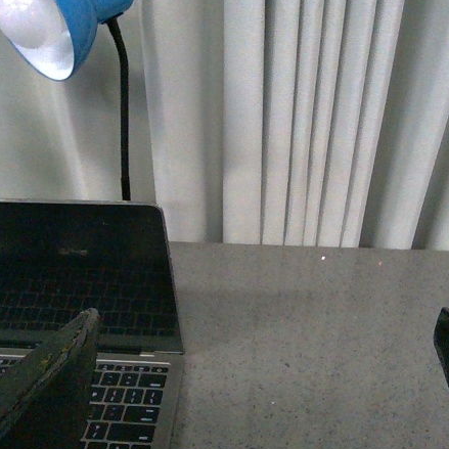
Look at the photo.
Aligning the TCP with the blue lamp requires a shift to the left.
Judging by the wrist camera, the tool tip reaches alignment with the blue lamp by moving up.
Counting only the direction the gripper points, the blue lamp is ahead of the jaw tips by 0.319 m.
